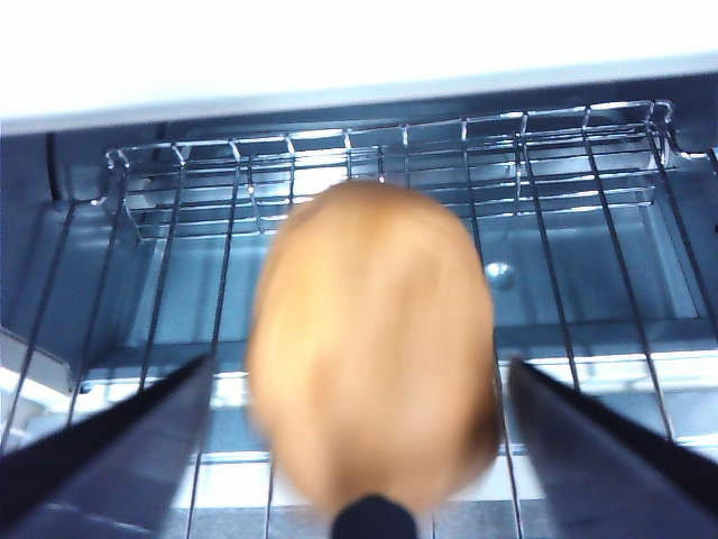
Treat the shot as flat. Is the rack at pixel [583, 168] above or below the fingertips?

above

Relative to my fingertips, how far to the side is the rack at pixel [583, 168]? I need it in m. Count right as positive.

0.107

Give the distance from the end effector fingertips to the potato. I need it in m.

0.056

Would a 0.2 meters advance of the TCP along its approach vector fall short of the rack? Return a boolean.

false

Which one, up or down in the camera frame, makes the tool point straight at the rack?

up

